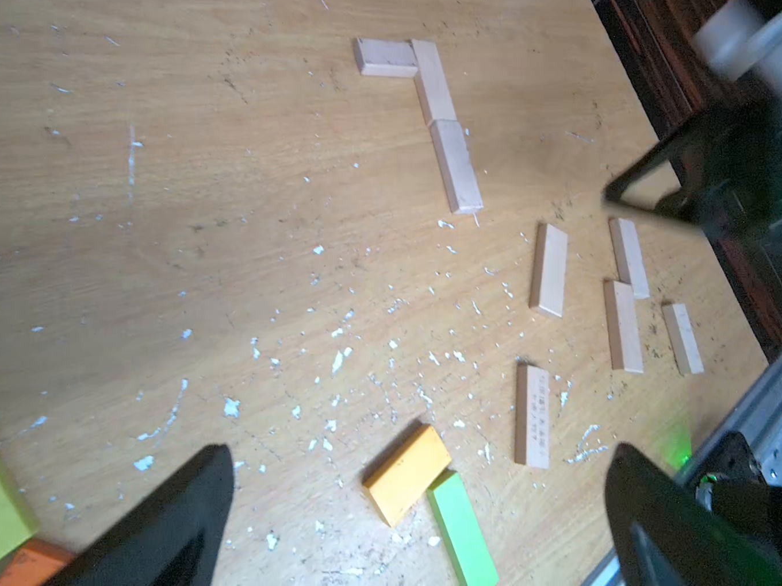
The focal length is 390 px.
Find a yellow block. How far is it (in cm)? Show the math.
Location: (418, 462)
Edge pixels: (391, 456), (425, 491)
Span in the image = sqrt((425 - 391)^2 + (491 - 456)^2) = 49 px
Physical span: about 3.4 cm
Depth = focal length * physical span / span in the image = 390 * 3.4 / 49 = 27.1 cm
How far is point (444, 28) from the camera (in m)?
0.45
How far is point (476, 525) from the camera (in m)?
0.28
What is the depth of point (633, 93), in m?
0.60
